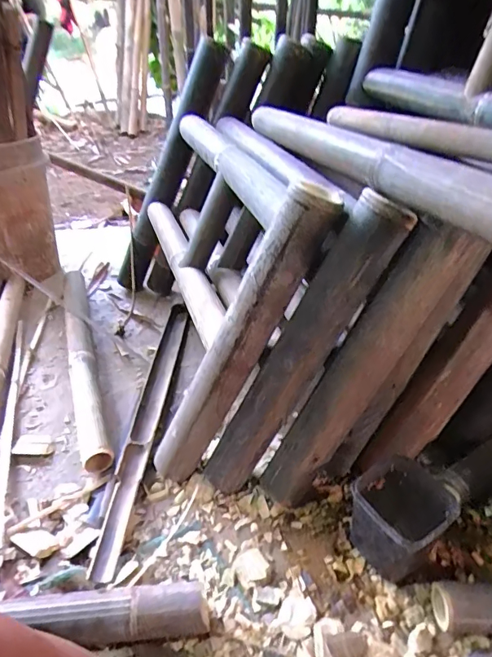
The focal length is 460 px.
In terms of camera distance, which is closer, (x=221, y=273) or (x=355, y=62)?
(x=221, y=273)

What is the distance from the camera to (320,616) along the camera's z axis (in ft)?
1.96

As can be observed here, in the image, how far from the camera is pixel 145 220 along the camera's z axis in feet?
3.65

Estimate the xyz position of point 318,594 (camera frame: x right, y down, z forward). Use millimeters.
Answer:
(98, 359, 618)

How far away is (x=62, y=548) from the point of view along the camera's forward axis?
0.65 meters

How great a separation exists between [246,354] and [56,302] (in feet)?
2.13

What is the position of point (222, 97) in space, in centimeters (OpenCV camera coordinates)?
(-5.1, -50.6, 100.3)

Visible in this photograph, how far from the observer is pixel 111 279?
1245 millimetres

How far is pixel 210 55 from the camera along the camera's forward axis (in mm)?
897

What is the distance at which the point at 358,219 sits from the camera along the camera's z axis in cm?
55.1

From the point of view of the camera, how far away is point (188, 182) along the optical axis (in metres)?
1.03

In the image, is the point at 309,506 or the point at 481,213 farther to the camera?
the point at 309,506

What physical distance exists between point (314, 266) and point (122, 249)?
92.1cm

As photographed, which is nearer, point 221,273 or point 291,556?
point 291,556

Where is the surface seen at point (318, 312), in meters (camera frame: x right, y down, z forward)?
(0.093, -0.020, 0.591)

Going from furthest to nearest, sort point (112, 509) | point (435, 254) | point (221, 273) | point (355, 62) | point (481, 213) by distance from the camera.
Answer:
1. point (355, 62)
2. point (221, 273)
3. point (112, 509)
4. point (435, 254)
5. point (481, 213)

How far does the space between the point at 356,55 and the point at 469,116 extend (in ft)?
1.07

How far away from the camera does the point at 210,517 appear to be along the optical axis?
0.70m

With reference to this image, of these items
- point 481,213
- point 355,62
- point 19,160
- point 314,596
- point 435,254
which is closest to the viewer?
point 481,213

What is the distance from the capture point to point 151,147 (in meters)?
2.71

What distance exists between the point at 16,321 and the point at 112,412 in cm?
37.7

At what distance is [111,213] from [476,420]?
1743 millimetres

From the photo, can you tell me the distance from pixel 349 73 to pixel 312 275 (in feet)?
1.96
